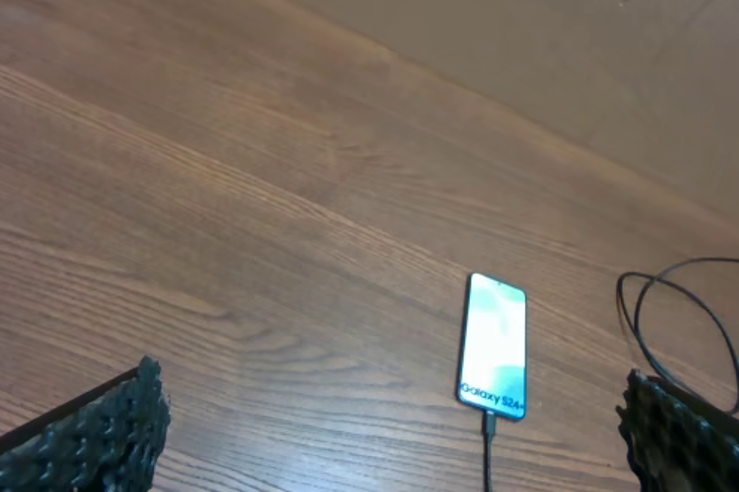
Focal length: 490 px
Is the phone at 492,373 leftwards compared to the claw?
no
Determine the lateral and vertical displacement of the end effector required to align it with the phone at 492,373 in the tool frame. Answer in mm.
96 mm to the right, then 287 mm down
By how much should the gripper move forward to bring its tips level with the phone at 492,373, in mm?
312 mm
